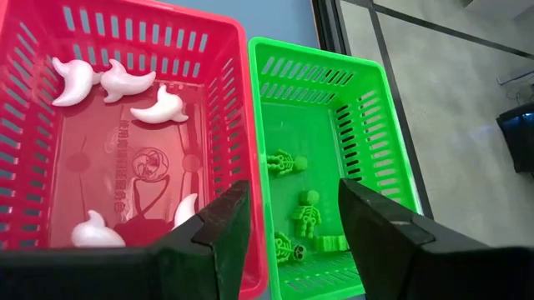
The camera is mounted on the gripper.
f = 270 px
Give me the side offset to the red basket at <33, 167>, measured from the fingertips. Use centimetres. Reply in plain English.
The left-right offset of the red basket at <33, 167> with respect to the end effector is 12.6 cm left.

How far in front of the end effector tip, along its axis, is the red basket at <33, 167>? Use centimetres. Reply in plain English.
The approach-axis offset between the TCP and the red basket at <33, 167> is 2.7 cm.

From the hand camera, give the red basket at <33, 167>'s vertical offset from the gripper centerline. Use centimetres. Reply in plain English.
To line the gripper up with the red basket at <33, 167> in its own frame, it must move 0.1 cm up.

